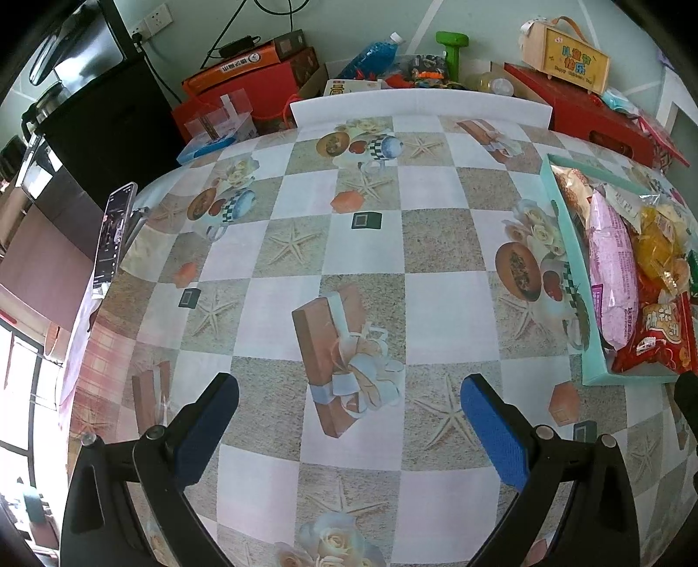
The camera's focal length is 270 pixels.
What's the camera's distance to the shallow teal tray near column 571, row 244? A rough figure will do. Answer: 159 mm
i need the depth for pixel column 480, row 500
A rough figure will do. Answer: 111 mm
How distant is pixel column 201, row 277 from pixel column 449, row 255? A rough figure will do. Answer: 218 mm
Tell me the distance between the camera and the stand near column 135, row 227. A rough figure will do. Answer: 302 mm
